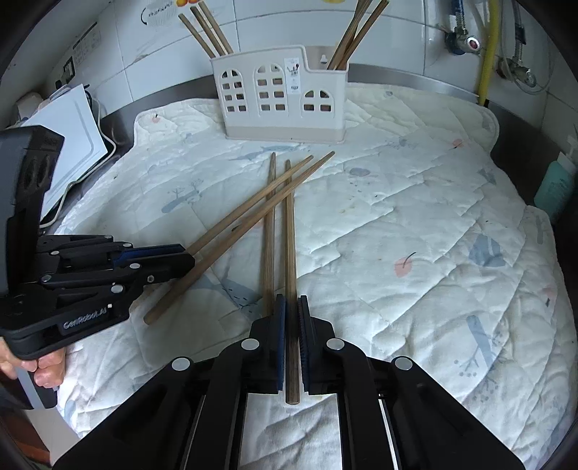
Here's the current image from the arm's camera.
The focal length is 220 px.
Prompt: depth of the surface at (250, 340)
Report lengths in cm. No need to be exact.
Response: Estimated at 8 cm.

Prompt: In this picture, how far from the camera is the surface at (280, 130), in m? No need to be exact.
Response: 0.29 m from the camera.

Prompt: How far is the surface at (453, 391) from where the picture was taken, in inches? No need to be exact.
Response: 3 in or so.

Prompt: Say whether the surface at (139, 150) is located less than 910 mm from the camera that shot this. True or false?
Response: True

